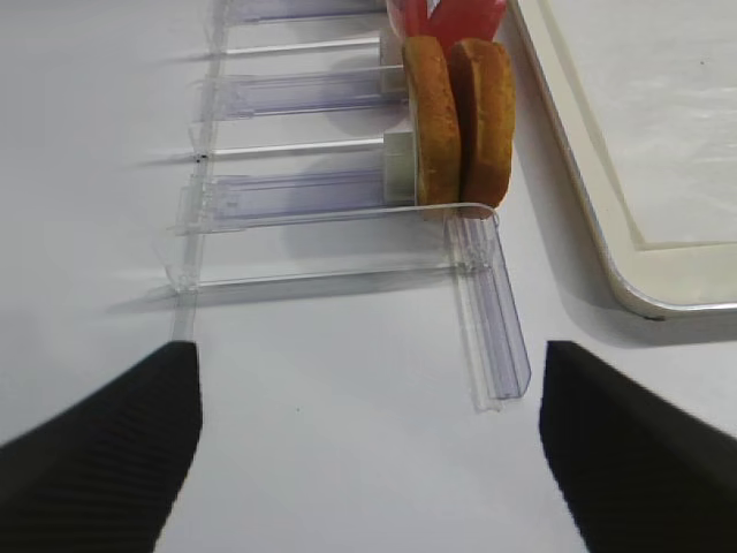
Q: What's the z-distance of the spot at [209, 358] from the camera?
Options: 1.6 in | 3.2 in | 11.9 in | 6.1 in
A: 11.9 in
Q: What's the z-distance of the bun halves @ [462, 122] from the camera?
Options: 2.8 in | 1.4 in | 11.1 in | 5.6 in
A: 11.1 in
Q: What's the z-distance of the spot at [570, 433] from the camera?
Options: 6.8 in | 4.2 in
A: 4.2 in
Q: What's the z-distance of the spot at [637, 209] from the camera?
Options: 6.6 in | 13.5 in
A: 13.5 in
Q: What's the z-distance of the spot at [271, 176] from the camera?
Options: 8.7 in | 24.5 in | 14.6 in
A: 14.6 in
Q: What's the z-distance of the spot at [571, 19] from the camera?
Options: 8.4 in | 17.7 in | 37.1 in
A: 17.7 in
